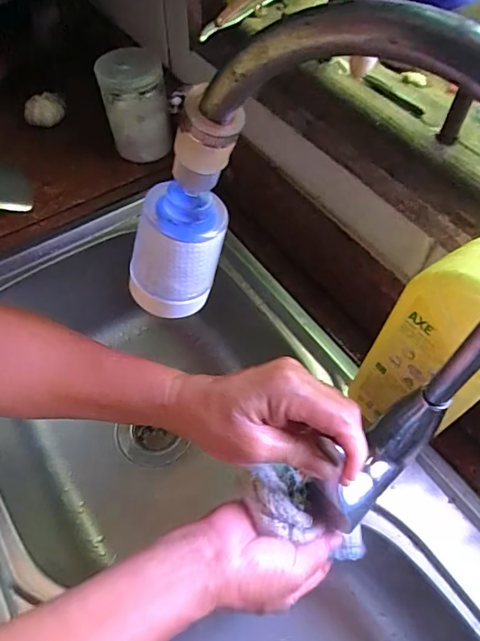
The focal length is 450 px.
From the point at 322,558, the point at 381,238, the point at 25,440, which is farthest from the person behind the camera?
the point at 25,440

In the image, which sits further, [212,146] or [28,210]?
[28,210]

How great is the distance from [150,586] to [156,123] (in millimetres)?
553

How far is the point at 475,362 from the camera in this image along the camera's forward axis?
0.236m

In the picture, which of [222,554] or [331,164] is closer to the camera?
[222,554]

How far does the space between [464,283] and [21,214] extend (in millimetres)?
535

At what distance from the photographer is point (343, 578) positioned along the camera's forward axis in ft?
1.662

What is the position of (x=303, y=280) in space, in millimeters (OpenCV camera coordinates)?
(76, -47, 529)

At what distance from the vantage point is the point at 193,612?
0.279 meters

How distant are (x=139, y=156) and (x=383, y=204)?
0.375m

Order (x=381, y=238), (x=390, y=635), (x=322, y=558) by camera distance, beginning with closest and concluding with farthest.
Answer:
(x=322, y=558), (x=381, y=238), (x=390, y=635)

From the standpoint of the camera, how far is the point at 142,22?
65.5cm

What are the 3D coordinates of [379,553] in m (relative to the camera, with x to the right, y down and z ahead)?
(0.155, 0.259, 0.498)

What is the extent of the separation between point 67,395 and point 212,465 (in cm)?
34.2

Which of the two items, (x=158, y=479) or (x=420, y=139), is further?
(x=158, y=479)

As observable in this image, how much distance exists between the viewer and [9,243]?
57.4cm

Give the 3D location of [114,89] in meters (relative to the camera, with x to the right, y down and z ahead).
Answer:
(-0.154, -0.283, 0.548)

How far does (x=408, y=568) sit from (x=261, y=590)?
272mm

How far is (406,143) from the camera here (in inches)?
14.52

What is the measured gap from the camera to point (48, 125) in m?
0.676

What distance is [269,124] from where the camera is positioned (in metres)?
0.478

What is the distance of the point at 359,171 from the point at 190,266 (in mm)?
231

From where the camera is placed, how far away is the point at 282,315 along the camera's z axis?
0.525 m
